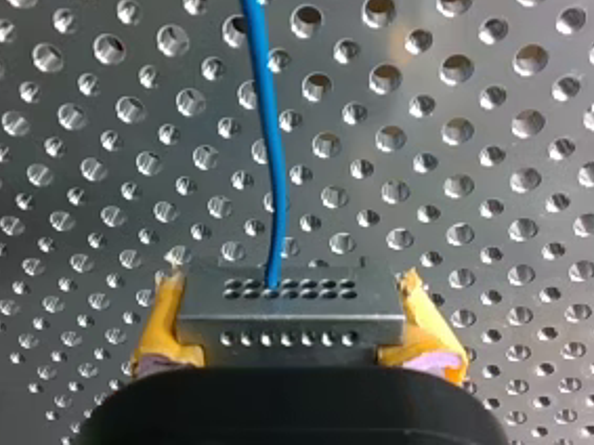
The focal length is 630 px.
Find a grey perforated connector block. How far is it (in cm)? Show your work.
Pixel: (315, 324)
Edge pixels: (179, 315), (404, 318)
Size in pixels = √((404 − 179)² + (318 − 315)²) = 225 px
Actual size ≈ 4.0 cm
Distance = focal length × actual size ÷ size in pixels = 630 × 4.0 ÷ 225 = 11.2 cm
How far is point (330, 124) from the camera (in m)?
0.197
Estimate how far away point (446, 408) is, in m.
0.080
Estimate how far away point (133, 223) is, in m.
0.229
